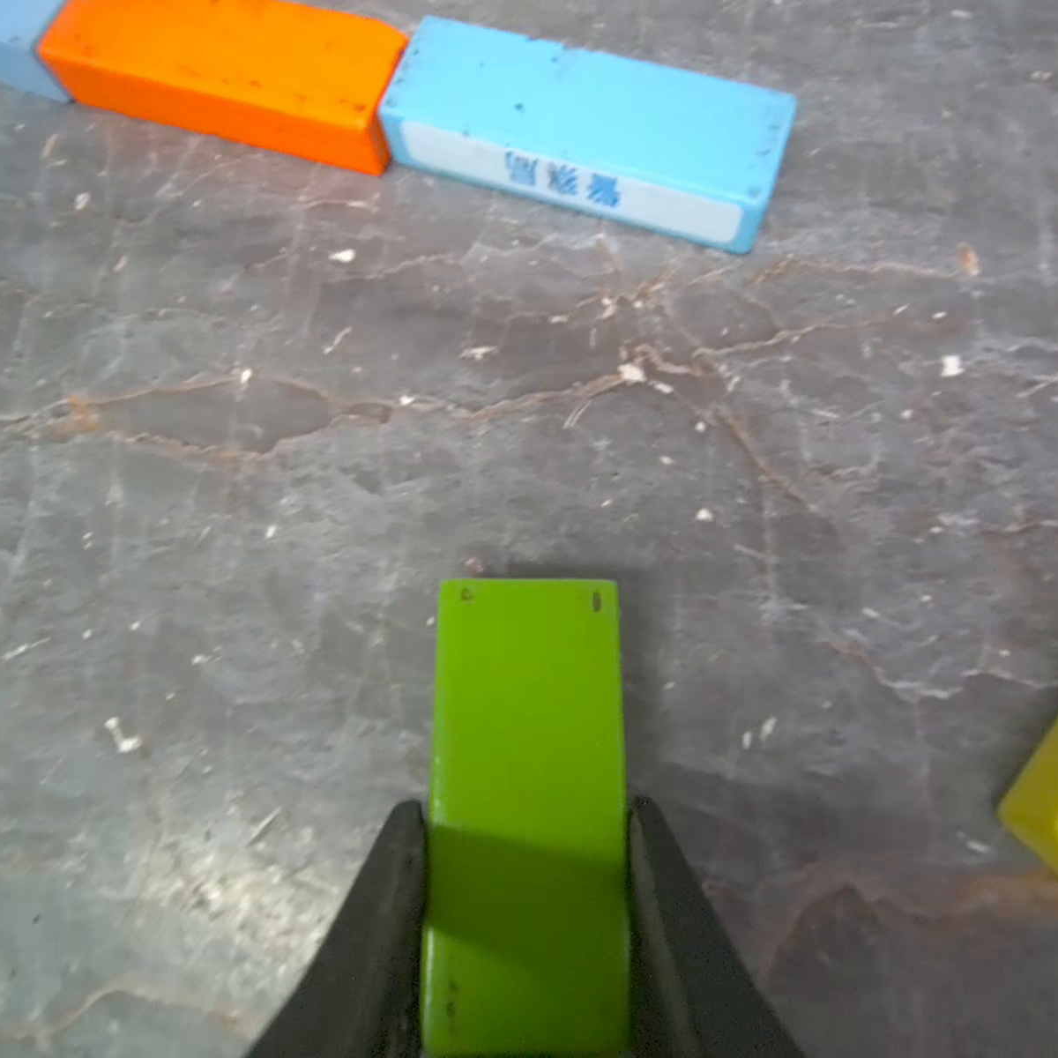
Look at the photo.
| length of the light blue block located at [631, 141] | 3.4 inches |
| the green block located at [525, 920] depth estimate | 3.3 inches |
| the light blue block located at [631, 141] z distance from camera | 4.9 inches |
